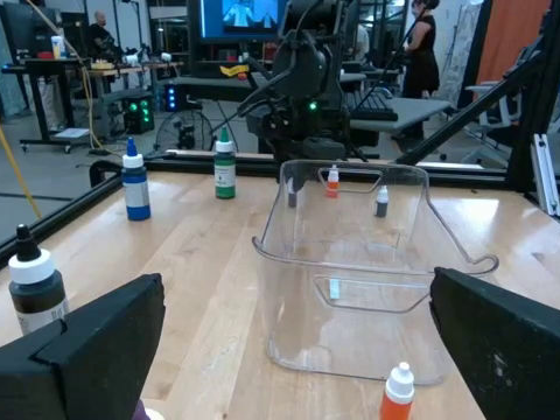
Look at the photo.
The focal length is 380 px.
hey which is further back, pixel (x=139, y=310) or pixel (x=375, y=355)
pixel (x=375, y=355)

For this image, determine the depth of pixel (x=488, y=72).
155.6 inches

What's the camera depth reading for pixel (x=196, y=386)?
10.8 inches

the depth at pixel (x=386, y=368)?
11.6 inches

